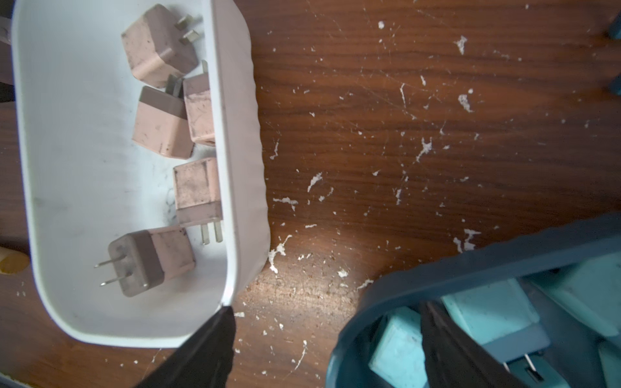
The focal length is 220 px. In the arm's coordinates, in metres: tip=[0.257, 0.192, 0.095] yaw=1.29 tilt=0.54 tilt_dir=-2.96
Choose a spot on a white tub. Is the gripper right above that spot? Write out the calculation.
White tub: at (98, 185)
Spot straight below the gripper: (348, 267)
Gap right in the image ≈ -0.210 m
Gap up in the image ≈ 0.058 m
Image right, in the arm's axes = (cos(yaw), sin(yaw)) = (cos(1.29), sin(1.29)) = (0.277, 0.961)
Image up, in the arm's axes = (-sin(yaw), cos(yaw)) = (-0.961, 0.277)
Move = gap right × image right + gap up × image up = -0.210 × (0.277, 0.961) + 0.058 × (-0.961, 0.277) = (-0.114, -0.186) m
Target = tip + move = (0.257, 0.192) + (-0.114, -0.186) = (0.143, 0.006) m
Distance to move = √((-0.114)² + (-0.186)²) = 0.218 m
Lined up (within 0.02 m)? 0.218 ≥ 0.02, so no
